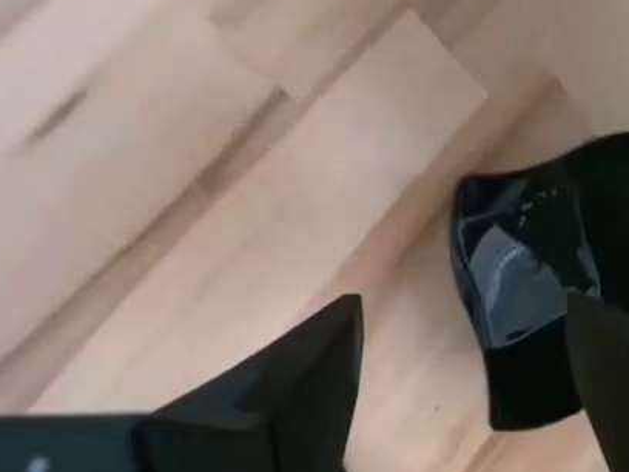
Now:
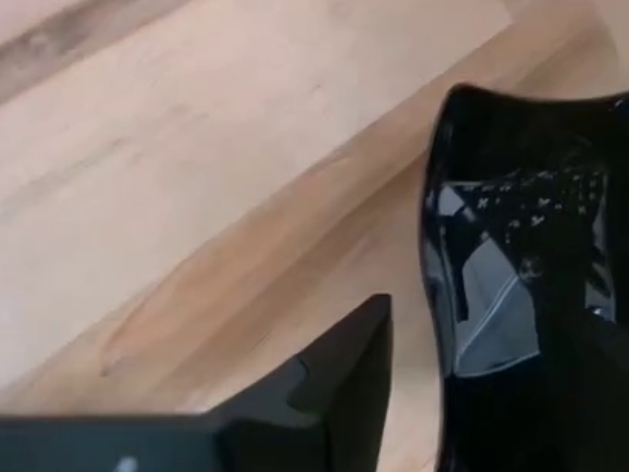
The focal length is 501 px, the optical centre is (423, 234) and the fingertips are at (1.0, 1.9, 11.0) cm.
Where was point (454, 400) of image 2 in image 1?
[494, 372]
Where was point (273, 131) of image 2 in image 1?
[345, 204]
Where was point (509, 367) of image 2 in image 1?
[526, 336]
